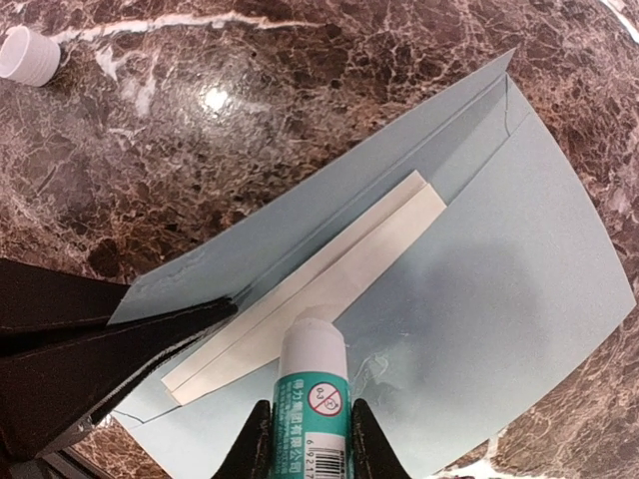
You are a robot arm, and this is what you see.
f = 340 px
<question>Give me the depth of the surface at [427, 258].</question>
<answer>Approx. 110 millimeters</answer>
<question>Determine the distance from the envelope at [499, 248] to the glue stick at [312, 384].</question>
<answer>Approx. 78 millimeters</answer>
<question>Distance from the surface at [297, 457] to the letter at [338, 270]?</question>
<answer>Approx. 62 millimeters</answer>
